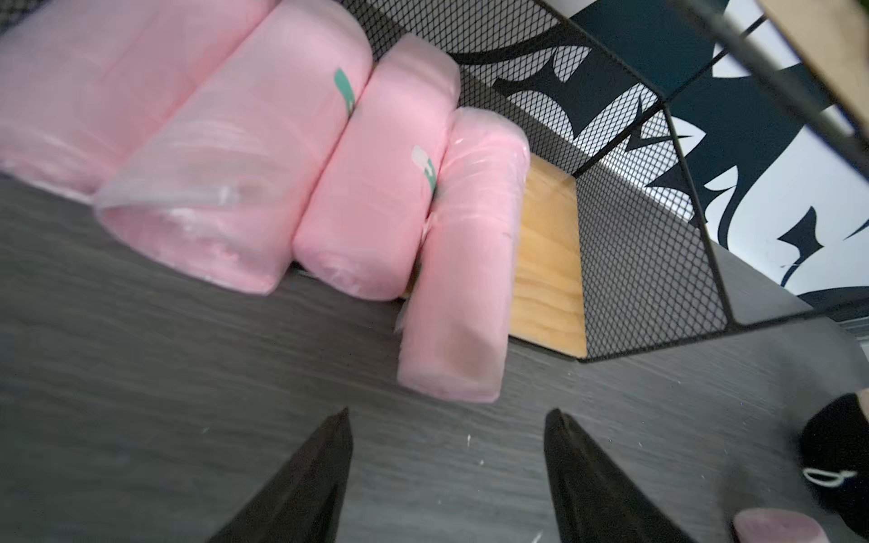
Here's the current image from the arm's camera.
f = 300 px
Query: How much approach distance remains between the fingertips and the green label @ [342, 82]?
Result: 10 cm
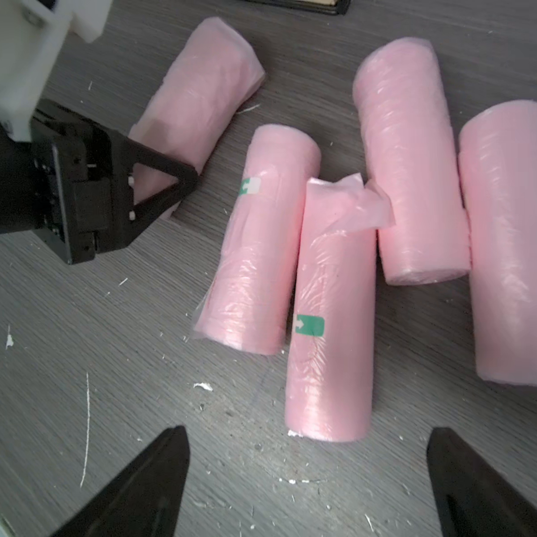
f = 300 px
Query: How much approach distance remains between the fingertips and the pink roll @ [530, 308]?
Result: 6 cm
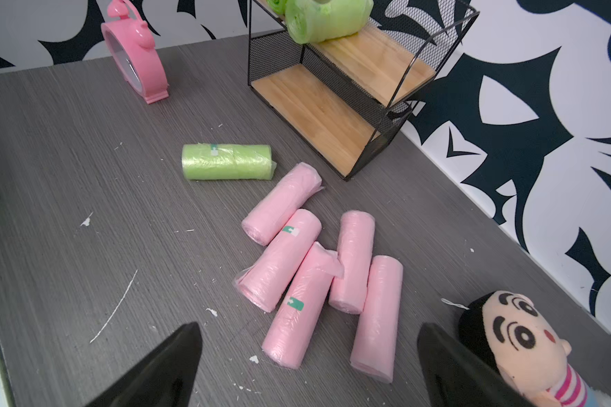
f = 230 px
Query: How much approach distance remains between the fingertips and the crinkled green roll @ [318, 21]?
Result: 32 cm
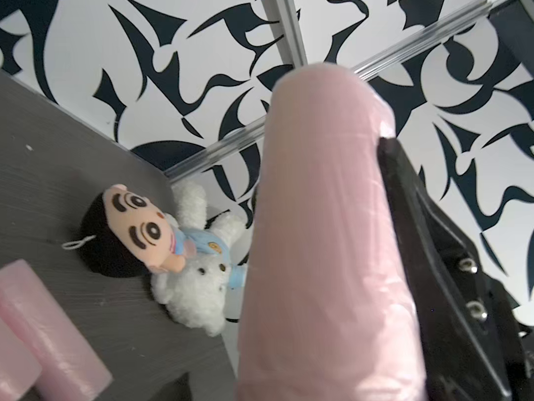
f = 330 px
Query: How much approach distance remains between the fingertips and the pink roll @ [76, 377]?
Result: 15 cm
